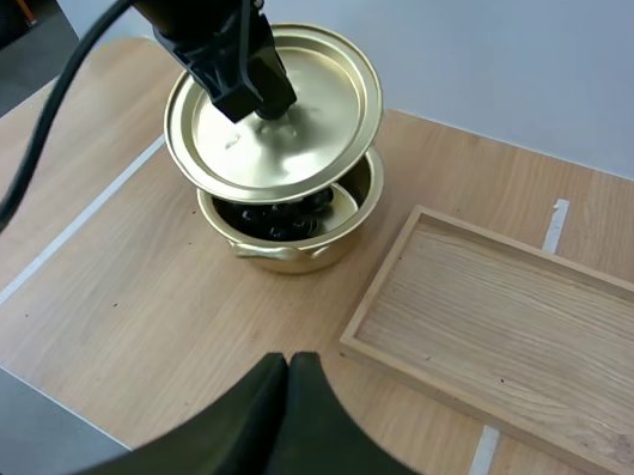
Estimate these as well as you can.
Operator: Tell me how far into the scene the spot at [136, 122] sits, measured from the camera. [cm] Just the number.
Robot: 59.6
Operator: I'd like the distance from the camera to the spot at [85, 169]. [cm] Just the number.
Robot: 55.3
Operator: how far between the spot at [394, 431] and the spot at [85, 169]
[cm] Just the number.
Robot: 44.8
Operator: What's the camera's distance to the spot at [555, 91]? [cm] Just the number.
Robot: 44.5
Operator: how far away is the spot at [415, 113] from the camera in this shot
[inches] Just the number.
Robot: 22.0
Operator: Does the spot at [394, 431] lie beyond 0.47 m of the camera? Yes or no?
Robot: no
